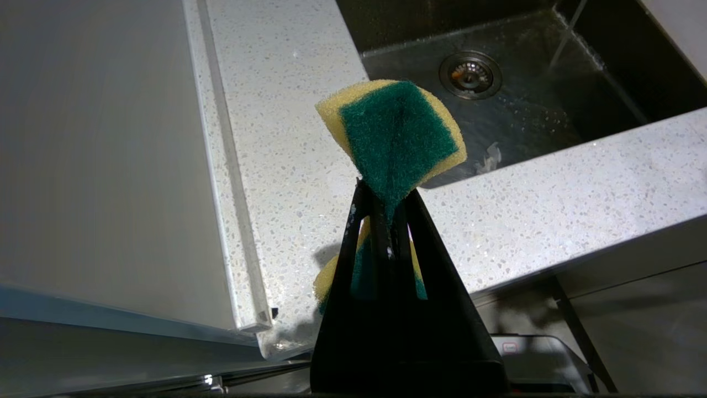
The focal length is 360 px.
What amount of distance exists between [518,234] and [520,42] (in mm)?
550

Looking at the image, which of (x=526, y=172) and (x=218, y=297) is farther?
(x=526, y=172)

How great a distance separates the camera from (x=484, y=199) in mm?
297

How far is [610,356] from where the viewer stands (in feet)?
2.52

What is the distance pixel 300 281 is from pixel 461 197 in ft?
0.48

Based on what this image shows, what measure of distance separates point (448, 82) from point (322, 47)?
1.129 ft

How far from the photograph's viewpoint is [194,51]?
0.32 metres

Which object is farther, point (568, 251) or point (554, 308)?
point (554, 308)

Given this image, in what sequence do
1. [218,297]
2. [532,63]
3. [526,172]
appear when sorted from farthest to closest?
1. [532,63]
2. [526,172]
3. [218,297]

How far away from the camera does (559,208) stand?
0.958 feet

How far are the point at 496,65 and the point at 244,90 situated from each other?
503 millimetres

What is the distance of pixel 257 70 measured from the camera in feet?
1.18

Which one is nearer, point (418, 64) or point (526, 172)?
point (526, 172)

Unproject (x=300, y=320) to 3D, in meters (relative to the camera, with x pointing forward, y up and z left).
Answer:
(0.257, -0.084, 0.038)

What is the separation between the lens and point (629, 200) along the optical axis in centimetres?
29.5

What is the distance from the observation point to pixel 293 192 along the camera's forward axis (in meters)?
0.30

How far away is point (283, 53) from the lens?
371 mm

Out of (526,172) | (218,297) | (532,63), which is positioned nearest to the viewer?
(218,297)

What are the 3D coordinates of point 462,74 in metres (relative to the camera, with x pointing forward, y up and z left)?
(0.653, 0.232, -0.199)

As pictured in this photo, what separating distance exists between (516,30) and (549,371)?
2.449 feet

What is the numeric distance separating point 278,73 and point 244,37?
0.219ft

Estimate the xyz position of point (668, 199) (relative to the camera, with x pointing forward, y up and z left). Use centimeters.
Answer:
(29.5, 0.2, -26.2)

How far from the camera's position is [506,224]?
28.6 cm
